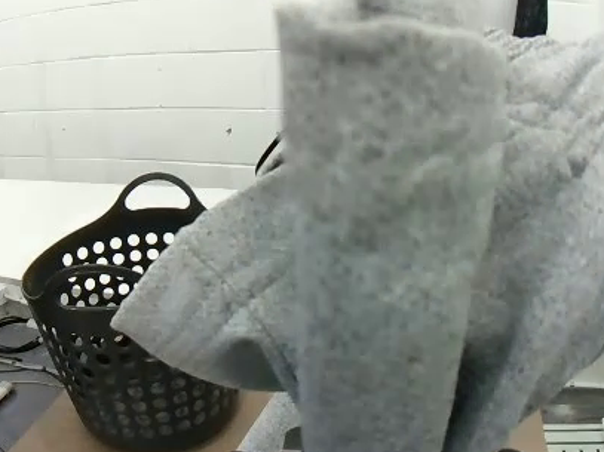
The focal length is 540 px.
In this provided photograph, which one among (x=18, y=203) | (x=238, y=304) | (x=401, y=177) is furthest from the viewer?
(x=18, y=203)

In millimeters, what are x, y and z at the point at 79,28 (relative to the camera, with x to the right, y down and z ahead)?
(-796, -711, 1726)

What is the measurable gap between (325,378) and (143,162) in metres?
1.875

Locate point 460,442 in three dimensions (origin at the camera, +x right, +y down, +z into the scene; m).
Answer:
(0.025, 0.034, 0.077)

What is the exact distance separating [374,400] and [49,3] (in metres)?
2.072

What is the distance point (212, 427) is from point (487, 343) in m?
0.529

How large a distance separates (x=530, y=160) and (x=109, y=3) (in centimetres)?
191.4

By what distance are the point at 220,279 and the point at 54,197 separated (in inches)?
53.82

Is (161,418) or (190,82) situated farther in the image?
(190,82)

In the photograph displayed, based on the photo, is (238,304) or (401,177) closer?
(401,177)

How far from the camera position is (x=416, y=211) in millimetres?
63

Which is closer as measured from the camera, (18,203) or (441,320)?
(441,320)

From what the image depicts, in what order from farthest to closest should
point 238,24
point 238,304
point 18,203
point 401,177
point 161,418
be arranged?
point 238,24 → point 18,203 → point 161,418 → point 238,304 → point 401,177

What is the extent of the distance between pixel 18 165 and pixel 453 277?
7.299ft

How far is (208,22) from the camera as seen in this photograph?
165.5 cm

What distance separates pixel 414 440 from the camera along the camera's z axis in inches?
2.81

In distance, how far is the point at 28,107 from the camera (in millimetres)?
1858

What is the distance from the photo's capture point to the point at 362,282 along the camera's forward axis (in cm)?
6.6

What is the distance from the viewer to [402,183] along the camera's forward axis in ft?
0.201

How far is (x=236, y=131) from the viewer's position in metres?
1.754

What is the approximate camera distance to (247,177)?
5.886 ft

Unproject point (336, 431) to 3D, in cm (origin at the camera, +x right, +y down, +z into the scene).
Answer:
(0.5, 2.9, 7.3)

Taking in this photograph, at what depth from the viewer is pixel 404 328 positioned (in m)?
0.067
